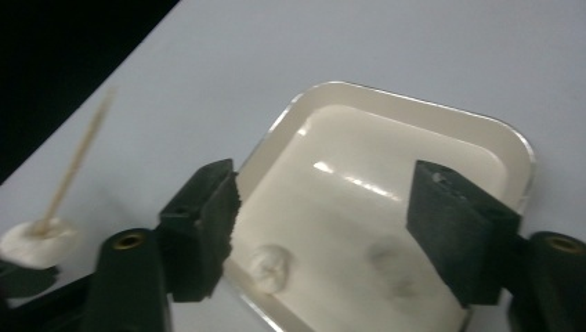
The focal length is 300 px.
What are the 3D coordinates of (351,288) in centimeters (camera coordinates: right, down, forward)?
(3.1, 6.5, 15.9)

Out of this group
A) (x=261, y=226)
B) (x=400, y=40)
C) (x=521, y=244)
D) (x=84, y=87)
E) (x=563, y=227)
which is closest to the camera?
(x=521, y=244)

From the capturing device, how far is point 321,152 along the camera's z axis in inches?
8.35

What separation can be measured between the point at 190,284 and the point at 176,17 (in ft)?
1.509

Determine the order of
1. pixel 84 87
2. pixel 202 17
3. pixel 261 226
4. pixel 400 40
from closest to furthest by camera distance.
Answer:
pixel 261 226 → pixel 400 40 → pixel 202 17 → pixel 84 87

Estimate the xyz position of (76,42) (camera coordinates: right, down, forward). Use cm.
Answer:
(-37.4, -21.4, 51.7)

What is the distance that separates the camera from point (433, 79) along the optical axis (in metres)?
0.210

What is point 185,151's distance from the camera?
0.270 metres

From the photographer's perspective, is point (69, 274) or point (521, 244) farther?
point (69, 274)

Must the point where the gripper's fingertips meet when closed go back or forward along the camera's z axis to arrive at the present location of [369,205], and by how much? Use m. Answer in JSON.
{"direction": "forward", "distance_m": 0.067}

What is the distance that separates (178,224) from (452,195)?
0.221 feet

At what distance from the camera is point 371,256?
0.164 m

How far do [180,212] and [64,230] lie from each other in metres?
0.097

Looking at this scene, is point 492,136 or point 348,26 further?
point 348,26

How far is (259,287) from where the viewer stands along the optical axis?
0.170m

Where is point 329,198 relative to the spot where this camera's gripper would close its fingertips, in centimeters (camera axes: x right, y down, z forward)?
(1.5, 1.4, 7.9)

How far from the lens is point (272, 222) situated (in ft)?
0.649

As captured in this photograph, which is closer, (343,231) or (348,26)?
(343,231)

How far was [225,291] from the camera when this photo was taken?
18.7cm

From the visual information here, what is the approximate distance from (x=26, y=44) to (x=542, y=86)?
684 mm

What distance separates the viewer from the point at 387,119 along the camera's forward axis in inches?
8.05

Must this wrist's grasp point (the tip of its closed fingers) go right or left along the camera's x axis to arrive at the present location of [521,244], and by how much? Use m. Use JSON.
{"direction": "right", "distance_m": 0.043}

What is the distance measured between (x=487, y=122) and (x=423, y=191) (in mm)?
102

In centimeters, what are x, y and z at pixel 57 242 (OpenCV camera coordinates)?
(-9.9, 3.2, 12.5)

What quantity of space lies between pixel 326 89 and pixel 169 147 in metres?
0.159

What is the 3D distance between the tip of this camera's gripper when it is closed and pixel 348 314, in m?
0.083

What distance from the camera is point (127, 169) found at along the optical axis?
28.9 centimetres
